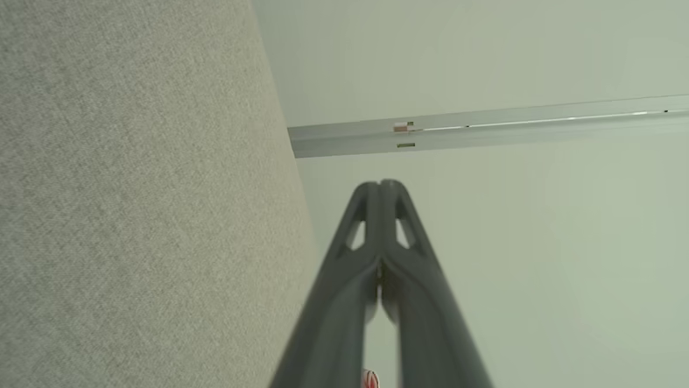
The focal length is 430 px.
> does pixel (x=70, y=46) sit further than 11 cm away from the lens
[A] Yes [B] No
[A]
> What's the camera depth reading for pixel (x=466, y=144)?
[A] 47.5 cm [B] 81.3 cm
[B]
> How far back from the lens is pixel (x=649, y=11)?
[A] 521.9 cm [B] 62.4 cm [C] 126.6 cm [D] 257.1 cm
[B]
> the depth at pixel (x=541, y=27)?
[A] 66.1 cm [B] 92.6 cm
[A]
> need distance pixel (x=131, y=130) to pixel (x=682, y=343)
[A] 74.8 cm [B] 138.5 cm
[B]
